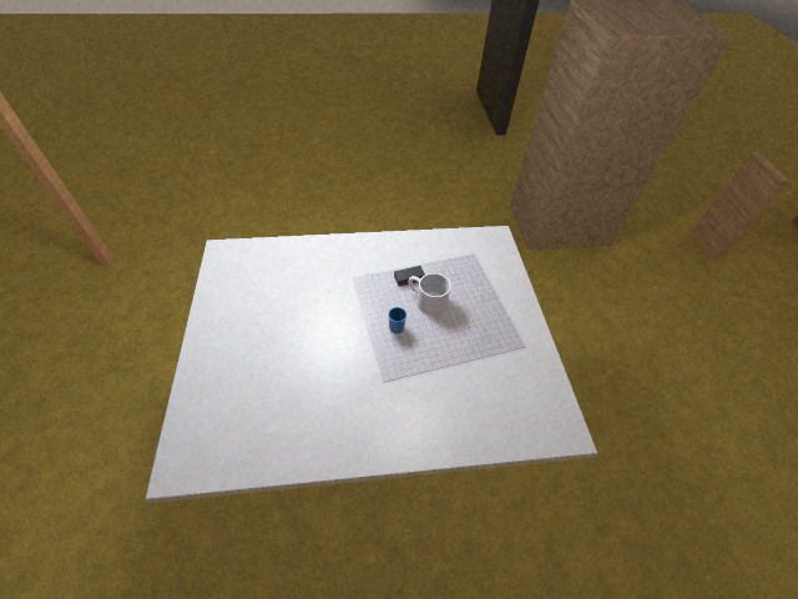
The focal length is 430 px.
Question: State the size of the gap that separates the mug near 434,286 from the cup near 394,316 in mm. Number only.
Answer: 61

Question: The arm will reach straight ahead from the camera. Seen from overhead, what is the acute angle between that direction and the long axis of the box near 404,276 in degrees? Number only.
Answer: 69

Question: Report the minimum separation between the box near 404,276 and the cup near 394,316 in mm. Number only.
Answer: 116

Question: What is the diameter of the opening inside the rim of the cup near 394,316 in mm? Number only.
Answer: 41

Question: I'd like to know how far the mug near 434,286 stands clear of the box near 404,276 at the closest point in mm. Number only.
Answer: 23

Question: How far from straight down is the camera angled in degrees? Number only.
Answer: 39

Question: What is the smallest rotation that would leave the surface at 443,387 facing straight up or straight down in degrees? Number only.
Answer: 0

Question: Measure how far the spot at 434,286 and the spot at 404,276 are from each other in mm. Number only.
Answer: 88

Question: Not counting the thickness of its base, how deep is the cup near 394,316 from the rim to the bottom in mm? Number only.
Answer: 55

